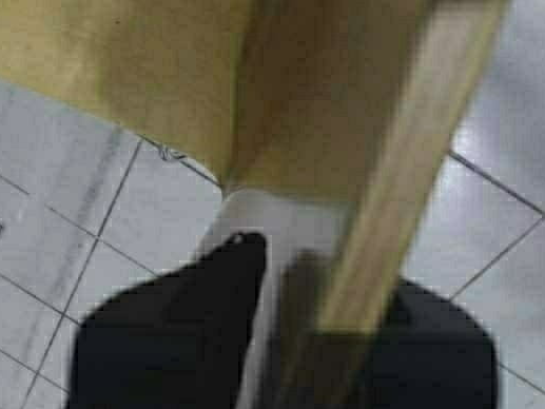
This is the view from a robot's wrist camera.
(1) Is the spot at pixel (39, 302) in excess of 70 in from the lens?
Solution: Nope.
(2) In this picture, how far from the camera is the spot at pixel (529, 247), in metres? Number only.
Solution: 1.014
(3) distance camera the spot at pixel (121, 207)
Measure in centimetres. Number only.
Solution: 121.6
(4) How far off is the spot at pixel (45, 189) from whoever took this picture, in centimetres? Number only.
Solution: 124.9
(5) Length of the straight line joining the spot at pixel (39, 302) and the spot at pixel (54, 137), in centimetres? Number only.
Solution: 44.5
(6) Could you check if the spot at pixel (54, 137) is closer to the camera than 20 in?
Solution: Nope.
